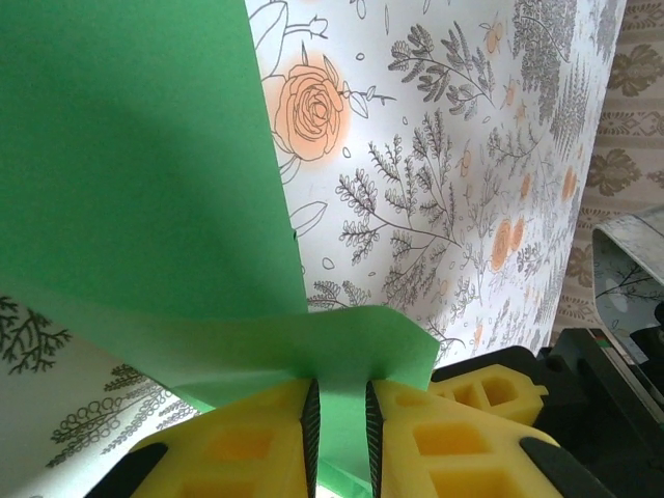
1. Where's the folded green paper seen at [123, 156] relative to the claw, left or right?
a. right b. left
b
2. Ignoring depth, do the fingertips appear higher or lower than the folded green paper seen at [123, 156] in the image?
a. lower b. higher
a
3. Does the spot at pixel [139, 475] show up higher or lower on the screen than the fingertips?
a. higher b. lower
b
